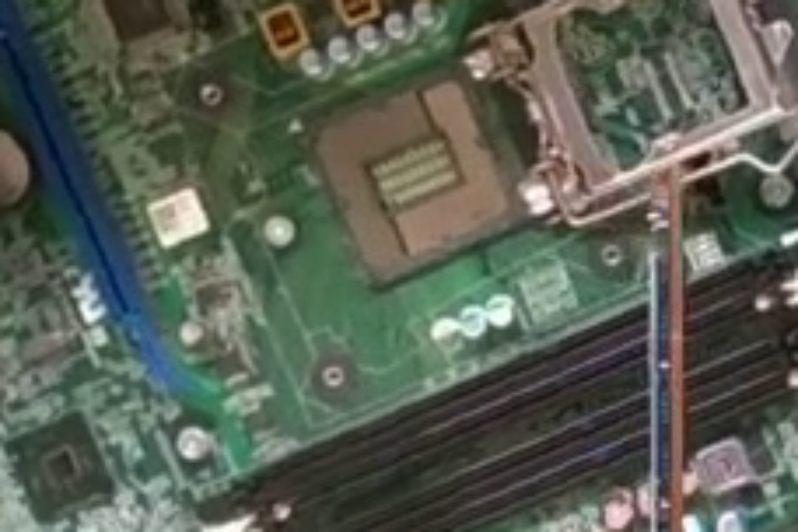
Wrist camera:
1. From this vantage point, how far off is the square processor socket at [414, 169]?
34.0 centimetres
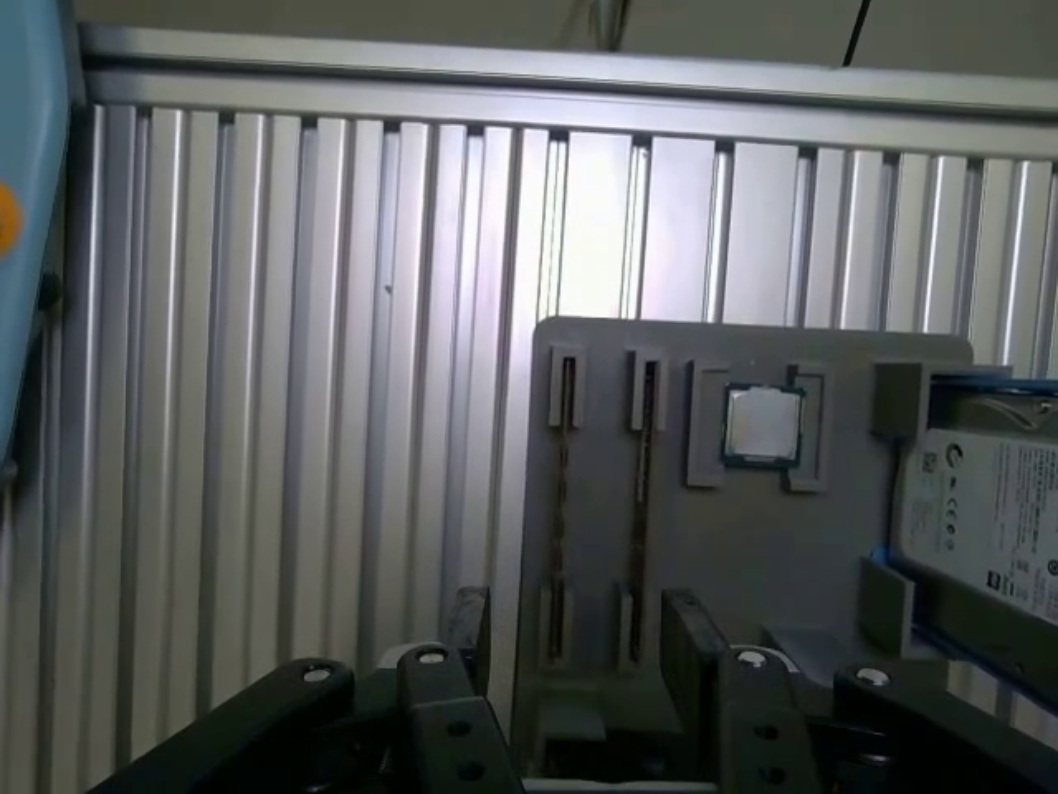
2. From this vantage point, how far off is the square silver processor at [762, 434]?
29.3 centimetres
